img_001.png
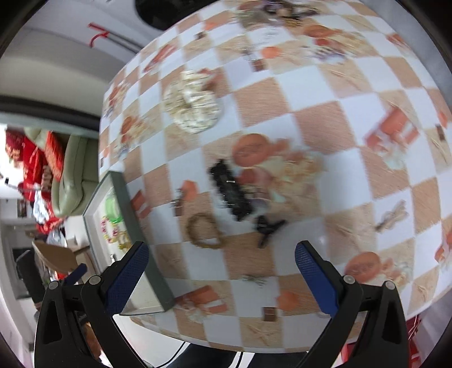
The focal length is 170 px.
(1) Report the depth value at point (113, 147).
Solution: ~36.3 cm
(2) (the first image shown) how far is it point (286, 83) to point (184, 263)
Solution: ~30.5 cm
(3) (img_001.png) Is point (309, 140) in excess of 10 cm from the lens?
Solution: yes
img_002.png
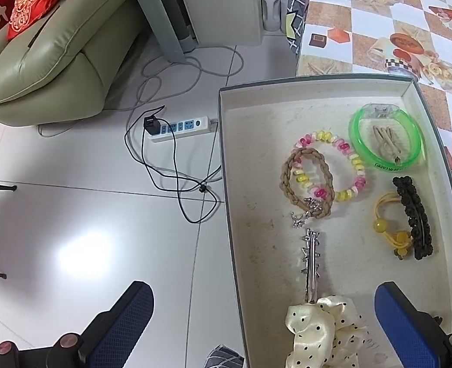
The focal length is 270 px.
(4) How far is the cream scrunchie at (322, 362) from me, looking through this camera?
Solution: ~14.3 cm
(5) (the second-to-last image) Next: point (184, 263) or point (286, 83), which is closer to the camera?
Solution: point (286, 83)
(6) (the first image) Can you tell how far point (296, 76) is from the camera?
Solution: ~18.2 cm
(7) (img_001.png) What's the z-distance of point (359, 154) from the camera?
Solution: ~15.2 cm
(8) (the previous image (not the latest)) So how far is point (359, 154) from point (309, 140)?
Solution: ~6.6 cm
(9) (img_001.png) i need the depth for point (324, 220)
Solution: ~17.2 cm
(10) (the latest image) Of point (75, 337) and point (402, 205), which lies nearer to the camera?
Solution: point (75, 337)
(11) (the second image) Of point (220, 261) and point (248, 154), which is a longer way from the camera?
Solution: point (220, 261)
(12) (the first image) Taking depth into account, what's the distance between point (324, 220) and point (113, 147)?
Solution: ~45.4 cm
